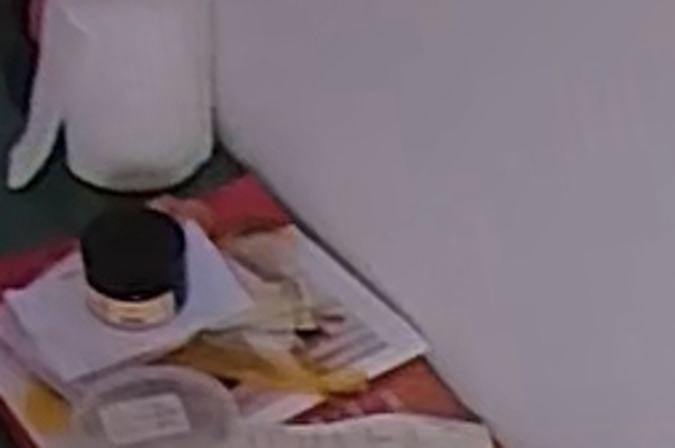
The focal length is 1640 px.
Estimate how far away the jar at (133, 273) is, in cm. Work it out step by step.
Edge pixels: (133, 201), (133, 330)
Physical span ~ 6.8 cm
Span in pixels = 330 - 201 = 129 px
Depth = focal length * physical span / span in pixels = 1640 * 6.8 / 129 = 86.4 cm
